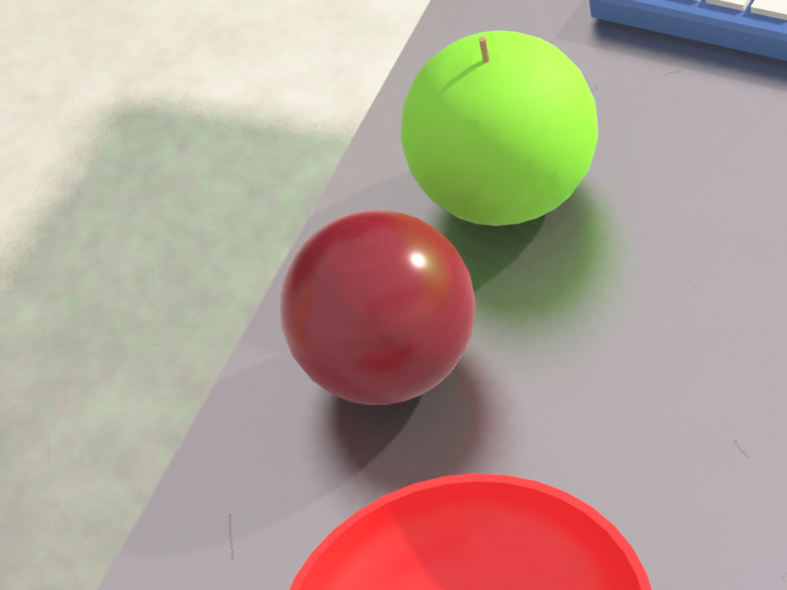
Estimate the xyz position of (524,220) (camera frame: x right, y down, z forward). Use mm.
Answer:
(48, -27, 661)

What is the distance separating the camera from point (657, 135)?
69.7cm

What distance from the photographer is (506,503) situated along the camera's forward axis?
0.57 m

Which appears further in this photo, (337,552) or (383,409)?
(383,409)

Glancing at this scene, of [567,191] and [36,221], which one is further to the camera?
[36,221]

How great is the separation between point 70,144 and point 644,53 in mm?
1142

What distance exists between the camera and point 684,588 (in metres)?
0.56

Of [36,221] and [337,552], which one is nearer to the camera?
[337,552]

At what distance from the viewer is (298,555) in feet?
1.96

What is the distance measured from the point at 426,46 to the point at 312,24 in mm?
1109

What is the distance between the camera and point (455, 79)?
641 mm

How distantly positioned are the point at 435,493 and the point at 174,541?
0.318ft

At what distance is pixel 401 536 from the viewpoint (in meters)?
0.57

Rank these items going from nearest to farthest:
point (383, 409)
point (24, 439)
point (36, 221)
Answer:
point (383, 409), point (24, 439), point (36, 221)

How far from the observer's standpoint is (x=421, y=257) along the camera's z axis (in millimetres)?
593

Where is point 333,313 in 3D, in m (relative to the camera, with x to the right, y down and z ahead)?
(-0.020, 0.006, 0.588)

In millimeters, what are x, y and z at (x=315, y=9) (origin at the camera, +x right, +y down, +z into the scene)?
(-80, -294, 1862)

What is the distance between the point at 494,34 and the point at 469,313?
113 millimetres

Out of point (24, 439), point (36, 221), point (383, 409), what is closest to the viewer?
point (383, 409)

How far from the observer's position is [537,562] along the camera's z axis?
0.57m

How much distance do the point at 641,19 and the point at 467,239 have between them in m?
0.13

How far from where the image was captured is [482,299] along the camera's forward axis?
25.88 inches

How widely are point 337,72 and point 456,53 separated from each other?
1.15 metres
